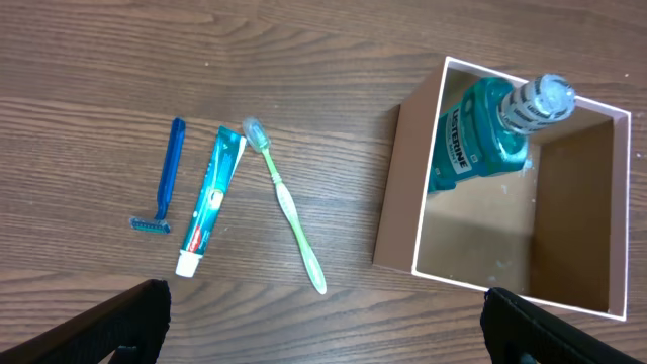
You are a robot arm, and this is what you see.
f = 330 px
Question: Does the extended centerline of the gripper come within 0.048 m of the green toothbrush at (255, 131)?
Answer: no

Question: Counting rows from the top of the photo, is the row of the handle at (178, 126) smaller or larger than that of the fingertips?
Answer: smaller

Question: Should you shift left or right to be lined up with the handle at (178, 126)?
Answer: left

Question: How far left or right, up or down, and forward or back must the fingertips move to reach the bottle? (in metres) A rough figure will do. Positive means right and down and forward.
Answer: [0.12, 0.00, 0.17]

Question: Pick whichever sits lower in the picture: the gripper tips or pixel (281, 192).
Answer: the gripper tips

